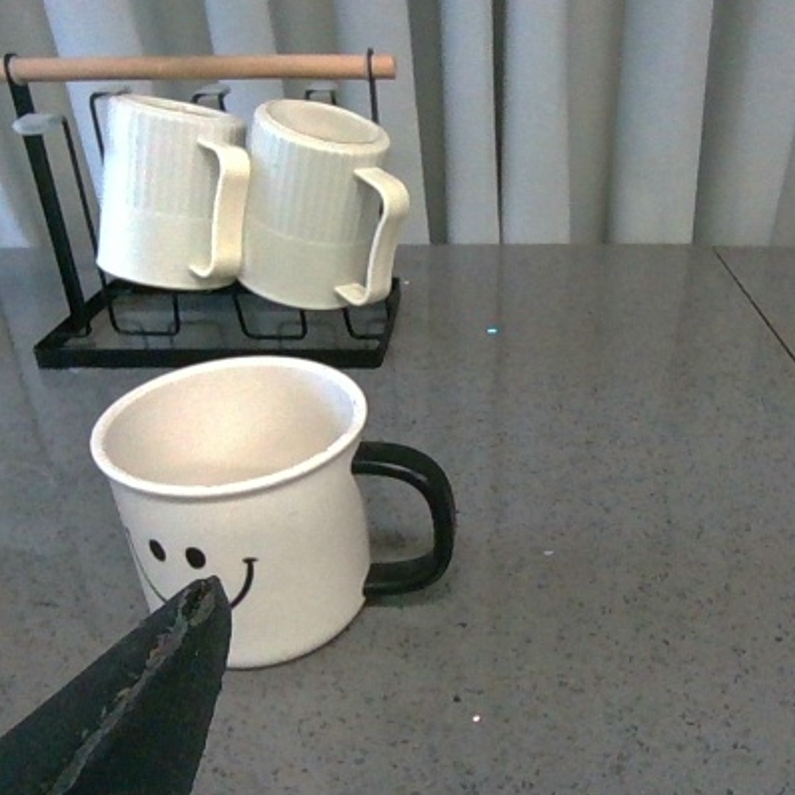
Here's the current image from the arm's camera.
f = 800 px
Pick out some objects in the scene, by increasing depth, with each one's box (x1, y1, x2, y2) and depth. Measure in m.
- white mug: [90, 358, 455, 667]; 0.340 m
- white mug: [240, 100, 409, 310]; 0.438 m
- white mug: [96, 96, 250, 290]; 0.440 m

